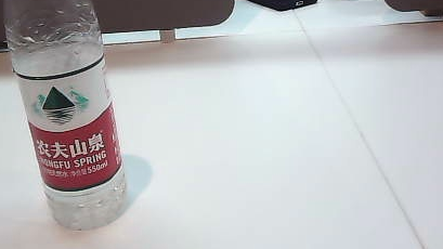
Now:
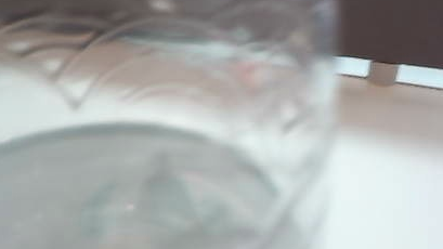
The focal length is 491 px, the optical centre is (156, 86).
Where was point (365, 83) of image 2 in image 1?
[159, 43]
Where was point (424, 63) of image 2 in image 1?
[184, 25]
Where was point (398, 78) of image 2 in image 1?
[176, 37]
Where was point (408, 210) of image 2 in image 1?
[177, 90]
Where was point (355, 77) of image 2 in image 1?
[154, 41]
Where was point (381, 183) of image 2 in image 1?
[166, 84]
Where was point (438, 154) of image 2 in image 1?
[192, 67]
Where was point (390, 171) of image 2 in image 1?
[170, 79]
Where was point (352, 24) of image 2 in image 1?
[144, 11]
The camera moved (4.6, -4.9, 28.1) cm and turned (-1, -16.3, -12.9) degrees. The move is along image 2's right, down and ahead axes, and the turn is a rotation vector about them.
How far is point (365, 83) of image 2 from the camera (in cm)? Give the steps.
Same point in image 1: (159, 43)
Lens distortion: small
Without the rotation = (159, 43) rotated by (1, 16.3, 12.9) degrees = (313, 50)
Shift in x = 313 − 365 = -52 px
Pixels from centre = 313 − 156 = 157 px
Depth = (focal length × move right − pixels from centre × move ahead) ÷ shift = (491 × 4.6 − 157 × 28.1) ÷ (-52) = (2258.6 − 4411.7) ÷ (-52) = -2153.1 ÷ (-52) = 41.4 cm
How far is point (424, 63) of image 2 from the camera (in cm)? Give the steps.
Same point in image 1: (184, 25)
Lens distortion: small
Without the rotation = (184, 25) rotated by (1, 16.3, 12.9) degrees = (345, 37)
Shift in x = 345 − 424 = -79 px
Pixels from centre = 345 − 156 = 189 px
Depth = (focal length × move right − pixels from centre × move ahead) ÷ shift = (491 × 4.6 − 189 × 28.1) ÷ (-79) = (2258.6 − 5310.9) ÷ (-79) = -3052.3 ÷ (-79) = 38.6 cm
